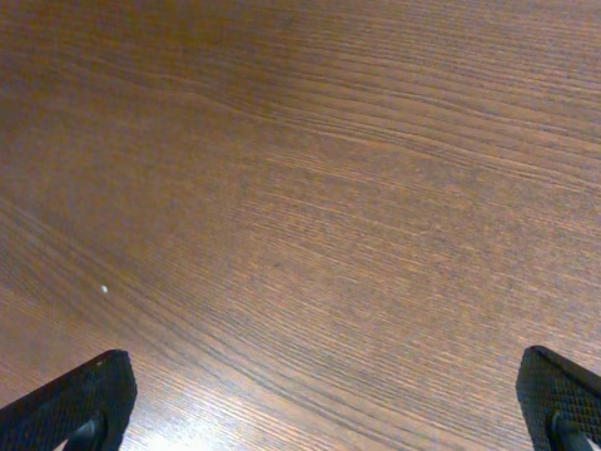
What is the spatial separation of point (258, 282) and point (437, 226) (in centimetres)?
11.4

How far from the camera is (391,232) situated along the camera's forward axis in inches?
9.15

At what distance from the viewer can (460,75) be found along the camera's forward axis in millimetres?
226

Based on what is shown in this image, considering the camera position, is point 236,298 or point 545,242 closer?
point 545,242

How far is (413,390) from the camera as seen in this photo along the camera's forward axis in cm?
22.1

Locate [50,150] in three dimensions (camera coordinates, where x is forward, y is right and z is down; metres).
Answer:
(0.329, -0.194, -0.058)

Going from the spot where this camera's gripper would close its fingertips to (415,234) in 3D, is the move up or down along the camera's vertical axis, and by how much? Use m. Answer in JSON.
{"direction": "up", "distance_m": 0.029}

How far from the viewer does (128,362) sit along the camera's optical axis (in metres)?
0.097

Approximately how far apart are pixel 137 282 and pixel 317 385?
0.472 ft

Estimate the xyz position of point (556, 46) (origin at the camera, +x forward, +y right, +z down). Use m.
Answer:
(0.209, 0.139, -0.097)

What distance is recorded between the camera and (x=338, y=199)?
245 mm

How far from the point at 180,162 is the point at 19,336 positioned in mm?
188

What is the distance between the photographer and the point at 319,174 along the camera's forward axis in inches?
9.85

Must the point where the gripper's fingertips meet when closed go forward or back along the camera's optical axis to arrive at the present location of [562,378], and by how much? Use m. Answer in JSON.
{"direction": "back", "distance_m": 0.020}

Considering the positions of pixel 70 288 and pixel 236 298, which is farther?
pixel 70 288

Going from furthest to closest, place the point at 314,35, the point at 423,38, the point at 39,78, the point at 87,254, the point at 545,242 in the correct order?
the point at 39,78 > the point at 87,254 > the point at 314,35 > the point at 423,38 > the point at 545,242

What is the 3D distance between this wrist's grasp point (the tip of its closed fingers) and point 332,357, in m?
0.150

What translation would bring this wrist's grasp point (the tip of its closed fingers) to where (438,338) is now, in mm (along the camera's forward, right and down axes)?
(124, 71, 28)

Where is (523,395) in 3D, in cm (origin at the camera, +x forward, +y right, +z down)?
(9.0, 5.2, 4.0)

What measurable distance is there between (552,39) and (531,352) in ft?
0.650

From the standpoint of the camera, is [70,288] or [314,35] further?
[70,288]

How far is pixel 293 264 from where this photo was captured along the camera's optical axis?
0.825 feet

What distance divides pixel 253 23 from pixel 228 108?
60 mm

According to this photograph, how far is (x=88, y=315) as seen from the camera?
302 millimetres

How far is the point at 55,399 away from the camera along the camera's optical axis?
0.073m

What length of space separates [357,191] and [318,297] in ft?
0.222

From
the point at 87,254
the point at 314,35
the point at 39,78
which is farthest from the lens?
the point at 39,78
